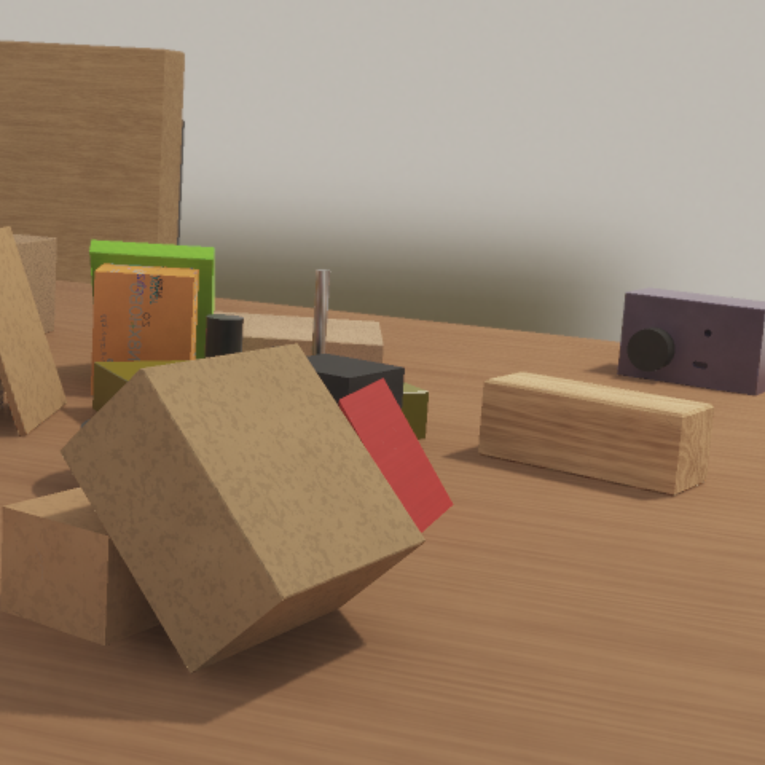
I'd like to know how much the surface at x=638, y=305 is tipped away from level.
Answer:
90 degrees.
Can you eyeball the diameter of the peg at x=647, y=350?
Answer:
3.1 cm.
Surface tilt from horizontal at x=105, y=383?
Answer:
90 degrees.
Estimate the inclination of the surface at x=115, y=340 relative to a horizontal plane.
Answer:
90 degrees.
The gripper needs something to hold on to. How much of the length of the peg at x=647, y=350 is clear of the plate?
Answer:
1.5 cm.
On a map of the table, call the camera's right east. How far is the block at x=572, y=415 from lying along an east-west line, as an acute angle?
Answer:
34 degrees.
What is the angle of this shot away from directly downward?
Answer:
80 degrees.
